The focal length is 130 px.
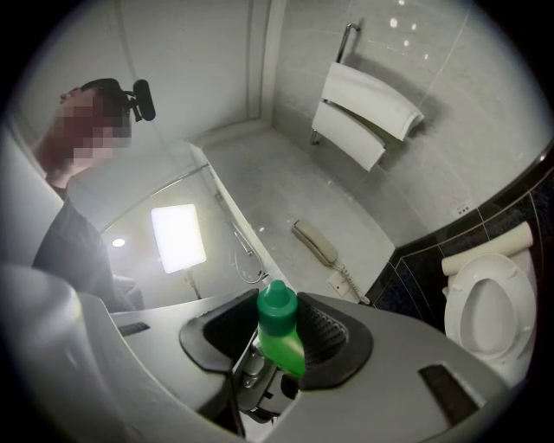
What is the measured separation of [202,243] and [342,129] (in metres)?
1.023

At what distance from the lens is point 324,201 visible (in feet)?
2.129

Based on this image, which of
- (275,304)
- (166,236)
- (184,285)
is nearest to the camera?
(275,304)

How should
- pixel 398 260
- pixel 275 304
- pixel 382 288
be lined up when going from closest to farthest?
pixel 275 304, pixel 382 288, pixel 398 260

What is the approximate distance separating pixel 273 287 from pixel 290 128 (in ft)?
3.271

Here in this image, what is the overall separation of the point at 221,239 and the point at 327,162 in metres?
0.983

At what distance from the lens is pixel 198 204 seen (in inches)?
46.01

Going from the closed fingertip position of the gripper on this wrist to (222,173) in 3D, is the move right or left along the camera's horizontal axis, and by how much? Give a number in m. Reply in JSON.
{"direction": "left", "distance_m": 0.299}

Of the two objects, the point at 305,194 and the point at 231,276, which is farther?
the point at 231,276

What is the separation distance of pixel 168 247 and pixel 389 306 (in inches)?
49.39

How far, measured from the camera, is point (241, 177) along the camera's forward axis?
0.656 metres

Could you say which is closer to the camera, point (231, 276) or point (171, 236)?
point (171, 236)

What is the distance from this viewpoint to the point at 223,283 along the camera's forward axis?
901mm

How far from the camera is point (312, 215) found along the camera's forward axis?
602 millimetres

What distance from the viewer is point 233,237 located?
106.3 cm

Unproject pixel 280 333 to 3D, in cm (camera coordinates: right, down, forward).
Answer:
(0.1, 8.4, 8.2)

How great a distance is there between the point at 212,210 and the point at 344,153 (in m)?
1.144

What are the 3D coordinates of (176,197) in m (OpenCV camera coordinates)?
(-0.895, -0.216, 0.959)

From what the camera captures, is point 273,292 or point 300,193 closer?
point 273,292

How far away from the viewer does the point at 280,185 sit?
0.659 m

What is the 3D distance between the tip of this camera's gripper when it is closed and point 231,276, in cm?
96.6

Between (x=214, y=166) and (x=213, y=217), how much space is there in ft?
1.894

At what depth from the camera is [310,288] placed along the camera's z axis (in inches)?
18.11

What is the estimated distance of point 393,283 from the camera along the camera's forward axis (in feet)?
1.633

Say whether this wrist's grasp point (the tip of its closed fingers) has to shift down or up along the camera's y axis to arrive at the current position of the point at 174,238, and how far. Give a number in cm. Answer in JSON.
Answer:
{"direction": "down", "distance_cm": 4.7}

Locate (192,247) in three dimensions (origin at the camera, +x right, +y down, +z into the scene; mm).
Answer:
(-569, 167, 763)

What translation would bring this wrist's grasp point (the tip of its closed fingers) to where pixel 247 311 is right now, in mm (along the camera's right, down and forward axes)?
(-16, 12, -24)
